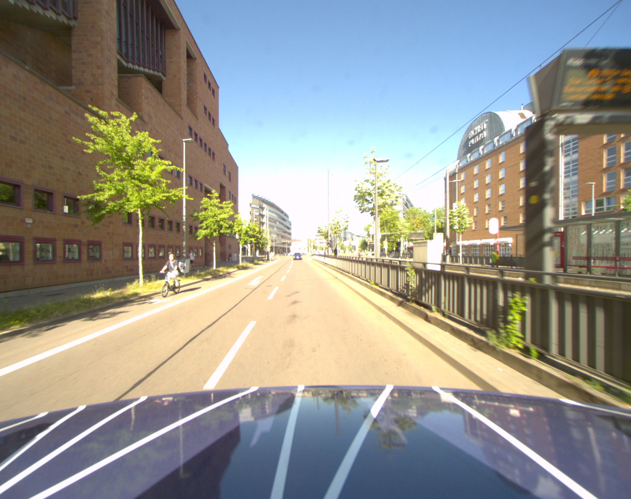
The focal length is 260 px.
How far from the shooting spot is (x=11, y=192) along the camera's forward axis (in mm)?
9595

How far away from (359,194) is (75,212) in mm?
12674

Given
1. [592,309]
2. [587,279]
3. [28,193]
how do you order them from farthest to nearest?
1. [587,279]
2. [28,193]
3. [592,309]

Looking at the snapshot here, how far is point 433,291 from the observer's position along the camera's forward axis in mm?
5170

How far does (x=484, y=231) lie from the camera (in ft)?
171

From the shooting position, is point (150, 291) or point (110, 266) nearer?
point (150, 291)

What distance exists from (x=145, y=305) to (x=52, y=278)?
15.7 feet

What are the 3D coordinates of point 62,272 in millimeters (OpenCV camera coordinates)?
(-10637, 948, 10347)

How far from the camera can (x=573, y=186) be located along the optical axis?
117 feet

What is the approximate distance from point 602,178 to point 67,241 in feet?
161

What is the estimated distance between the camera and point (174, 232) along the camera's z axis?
65.0 ft

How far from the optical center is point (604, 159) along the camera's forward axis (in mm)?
32125

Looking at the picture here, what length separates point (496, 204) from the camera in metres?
49.1

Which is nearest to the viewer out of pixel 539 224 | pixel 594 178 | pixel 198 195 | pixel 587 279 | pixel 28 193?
pixel 539 224

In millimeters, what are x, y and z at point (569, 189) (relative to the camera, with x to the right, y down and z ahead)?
(32836, -7714, 36123)

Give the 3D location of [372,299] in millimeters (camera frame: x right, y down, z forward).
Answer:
(1774, 1587, 8409)

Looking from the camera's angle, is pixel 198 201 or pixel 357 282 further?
pixel 198 201

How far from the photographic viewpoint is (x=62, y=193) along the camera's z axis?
10.4 m

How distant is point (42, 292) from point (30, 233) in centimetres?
227

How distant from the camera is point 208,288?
12771 millimetres

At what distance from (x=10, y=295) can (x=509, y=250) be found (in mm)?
57374

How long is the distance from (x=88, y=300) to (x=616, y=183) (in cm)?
4706

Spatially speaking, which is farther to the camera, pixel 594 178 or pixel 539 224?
pixel 594 178
